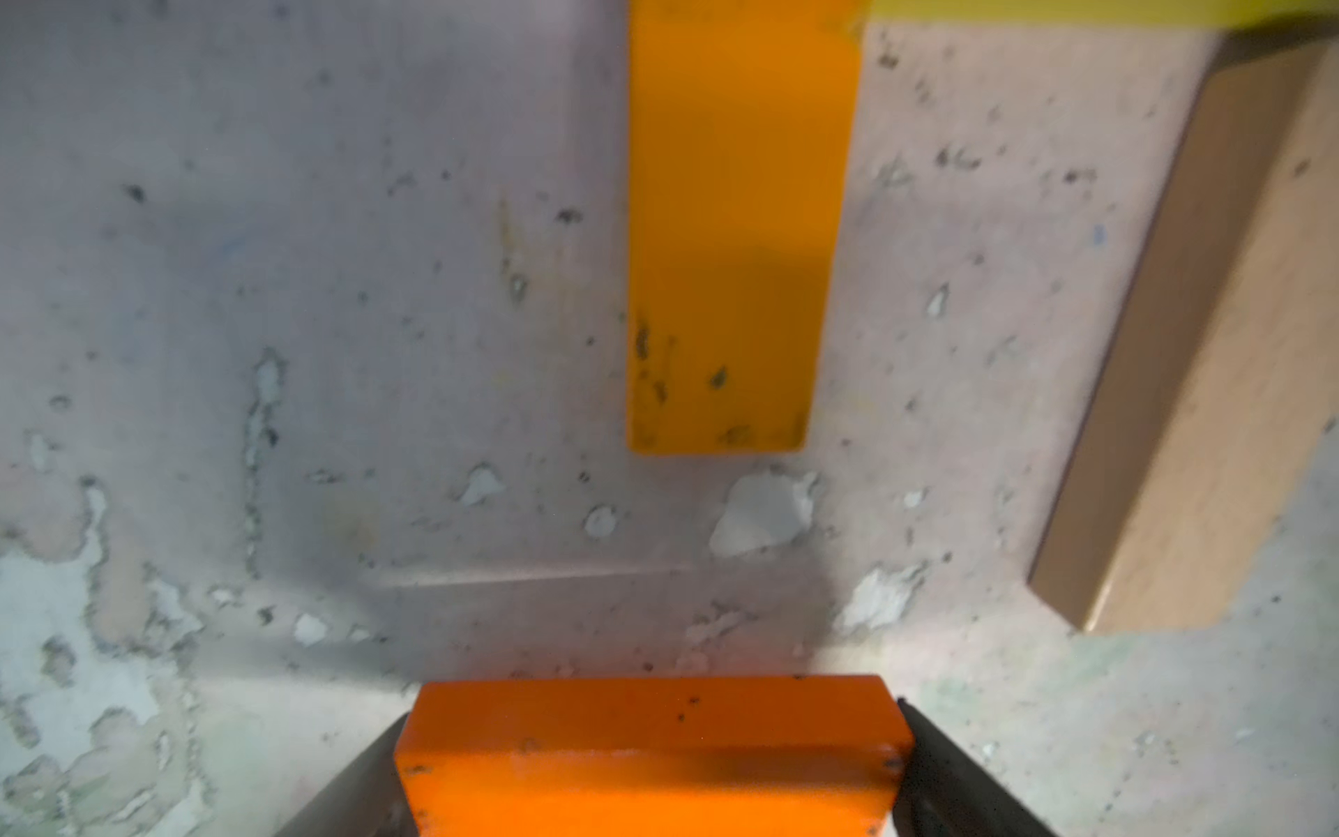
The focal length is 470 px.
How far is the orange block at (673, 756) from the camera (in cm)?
8.0
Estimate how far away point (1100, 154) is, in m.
0.071
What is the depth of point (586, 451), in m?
0.084
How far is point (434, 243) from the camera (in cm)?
7.0
